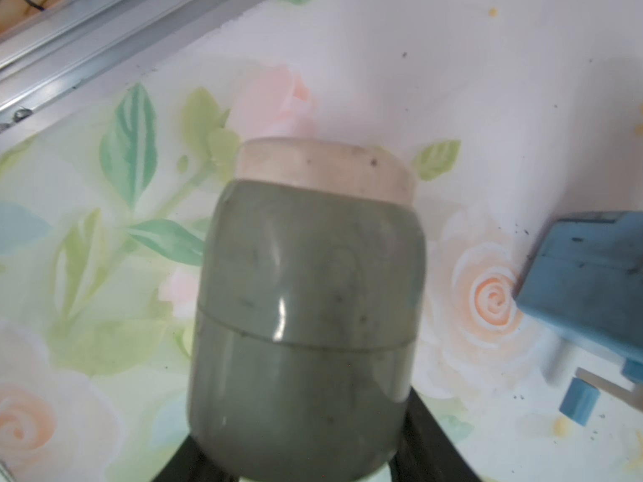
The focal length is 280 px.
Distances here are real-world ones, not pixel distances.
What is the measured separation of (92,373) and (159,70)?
13.7 cm

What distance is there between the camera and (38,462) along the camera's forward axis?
134mm

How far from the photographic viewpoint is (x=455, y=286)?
0.16 m

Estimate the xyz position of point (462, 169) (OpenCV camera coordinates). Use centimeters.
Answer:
(7.6, -3.7, 15.3)

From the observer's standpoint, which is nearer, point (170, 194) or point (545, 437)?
point (170, 194)

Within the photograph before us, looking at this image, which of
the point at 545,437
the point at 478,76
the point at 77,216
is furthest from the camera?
the point at 545,437

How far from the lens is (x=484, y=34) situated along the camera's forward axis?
149 millimetres

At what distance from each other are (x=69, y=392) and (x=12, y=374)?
0.082ft

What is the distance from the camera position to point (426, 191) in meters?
0.15

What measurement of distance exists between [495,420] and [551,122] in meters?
0.16

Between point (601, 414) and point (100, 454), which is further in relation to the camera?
point (601, 414)

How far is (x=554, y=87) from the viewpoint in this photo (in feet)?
0.52

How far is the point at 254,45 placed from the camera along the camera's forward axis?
5.22 inches

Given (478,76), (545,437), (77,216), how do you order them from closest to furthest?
(77,216), (478,76), (545,437)

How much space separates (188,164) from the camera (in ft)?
0.43

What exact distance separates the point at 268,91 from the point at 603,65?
0.631 feet

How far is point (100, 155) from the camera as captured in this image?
0.13 m

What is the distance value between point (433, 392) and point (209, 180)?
6.22 inches

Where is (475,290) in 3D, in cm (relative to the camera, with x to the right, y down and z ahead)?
(8.6, 2.5, 15.9)

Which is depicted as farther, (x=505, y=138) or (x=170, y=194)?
(x=505, y=138)

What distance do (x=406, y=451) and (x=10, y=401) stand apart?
17.4cm

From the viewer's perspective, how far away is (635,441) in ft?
0.60

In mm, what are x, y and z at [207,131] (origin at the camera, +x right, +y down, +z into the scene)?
(-55, -49, 133)
